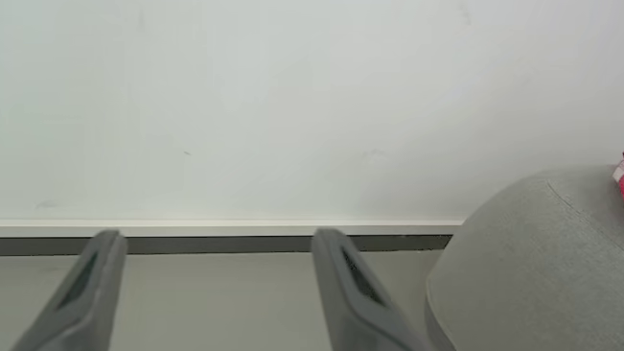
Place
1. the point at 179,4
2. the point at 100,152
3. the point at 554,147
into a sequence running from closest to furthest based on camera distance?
the point at 179,4 < the point at 100,152 < the point at 554,147

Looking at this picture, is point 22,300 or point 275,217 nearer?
point 22,300

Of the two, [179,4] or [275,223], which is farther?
[275,223]

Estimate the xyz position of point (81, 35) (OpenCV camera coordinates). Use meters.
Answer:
(-0.273, -0.171, 0.527)

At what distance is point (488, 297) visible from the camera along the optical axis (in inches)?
23.37

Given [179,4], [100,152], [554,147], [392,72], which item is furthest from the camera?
[554,147]

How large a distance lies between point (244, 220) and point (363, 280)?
702mm

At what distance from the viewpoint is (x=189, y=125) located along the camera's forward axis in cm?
64.5

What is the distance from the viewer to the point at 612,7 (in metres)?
0.791

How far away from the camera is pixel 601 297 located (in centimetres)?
49.3

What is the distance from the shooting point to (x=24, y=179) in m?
0.595

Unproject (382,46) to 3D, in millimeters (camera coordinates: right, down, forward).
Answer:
(93, -176, 689)

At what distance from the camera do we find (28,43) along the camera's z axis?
50.7 centimetres

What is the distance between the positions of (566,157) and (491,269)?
46.3 cm

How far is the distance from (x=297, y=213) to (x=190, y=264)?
20.4 centimetres

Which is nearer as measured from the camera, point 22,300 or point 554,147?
point 22,300

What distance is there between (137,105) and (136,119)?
0.021m

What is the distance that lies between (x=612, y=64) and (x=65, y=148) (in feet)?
2.831

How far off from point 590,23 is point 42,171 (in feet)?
2.730

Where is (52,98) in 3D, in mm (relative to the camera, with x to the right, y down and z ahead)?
(-329, -102, 552)

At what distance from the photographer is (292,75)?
2.173ft

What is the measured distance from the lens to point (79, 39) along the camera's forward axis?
0.528m

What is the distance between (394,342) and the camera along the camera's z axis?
0.258ft
